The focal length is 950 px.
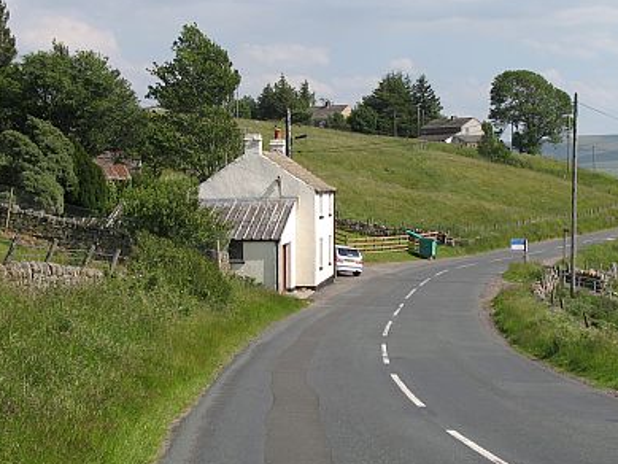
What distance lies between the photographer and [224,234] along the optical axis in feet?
123

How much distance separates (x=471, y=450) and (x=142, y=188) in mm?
26201

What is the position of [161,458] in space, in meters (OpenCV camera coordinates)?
(-1.79, 2.73, 11.47)

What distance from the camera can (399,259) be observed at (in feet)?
225

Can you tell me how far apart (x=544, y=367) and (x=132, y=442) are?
13.8 meters

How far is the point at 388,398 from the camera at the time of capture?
17.3 m

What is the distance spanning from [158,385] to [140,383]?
0.68 meters

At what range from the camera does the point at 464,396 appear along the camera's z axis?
1755cm

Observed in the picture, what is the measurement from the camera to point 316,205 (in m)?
48.2

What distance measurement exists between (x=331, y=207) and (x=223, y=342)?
29568mm

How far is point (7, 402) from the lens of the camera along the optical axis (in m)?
10.7

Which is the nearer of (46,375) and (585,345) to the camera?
(46,375)

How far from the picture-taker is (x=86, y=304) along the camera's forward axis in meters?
20.7

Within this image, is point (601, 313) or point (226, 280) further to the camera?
point (601, 313)

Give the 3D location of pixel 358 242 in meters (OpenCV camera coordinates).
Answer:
(3.59, 0.74, 69.45)

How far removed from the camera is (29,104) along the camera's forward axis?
64.4 metres

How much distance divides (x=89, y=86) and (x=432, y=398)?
54072 millimetres

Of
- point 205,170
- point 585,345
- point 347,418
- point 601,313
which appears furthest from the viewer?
point 205,170

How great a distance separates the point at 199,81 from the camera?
62.6m

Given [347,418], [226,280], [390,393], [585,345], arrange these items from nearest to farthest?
[347,418], [390,393], [585,345], [226,280]

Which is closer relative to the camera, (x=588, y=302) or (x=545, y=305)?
(x=545, y=305)

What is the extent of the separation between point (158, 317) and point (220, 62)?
42.3m

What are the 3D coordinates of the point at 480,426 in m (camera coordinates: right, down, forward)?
(2.45, 2.78, 13.74)
